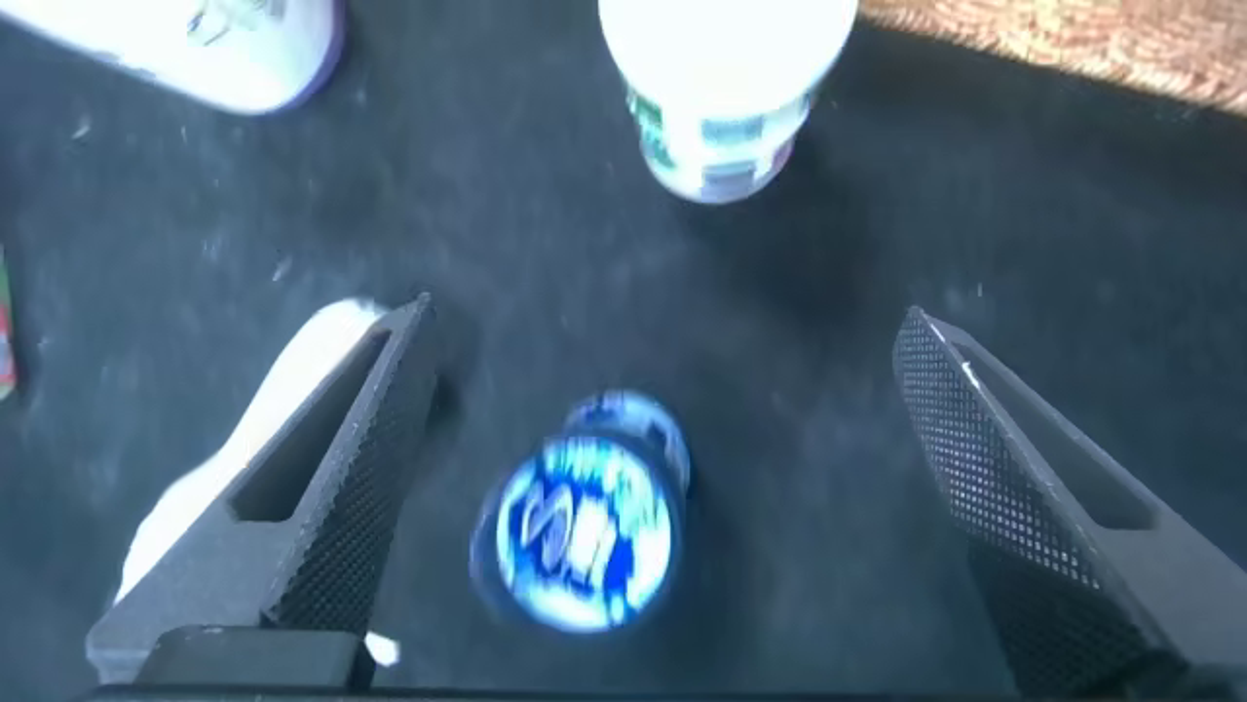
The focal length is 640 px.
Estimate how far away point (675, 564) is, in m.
0.147
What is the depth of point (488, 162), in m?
0.225
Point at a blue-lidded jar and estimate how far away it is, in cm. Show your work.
Position in the image: (577, 543)
Opposite edges: (512, 477), (680, 545)
Apparent size = sqrt((680 - 512)**2 + (545 - 477)**2) = 181 px
Physical size ~ 4.2 cm
Depth = focal length * physical size / apparent size = 640 * 4.2 / 181 = 14.9 cm
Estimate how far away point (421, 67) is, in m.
0.226
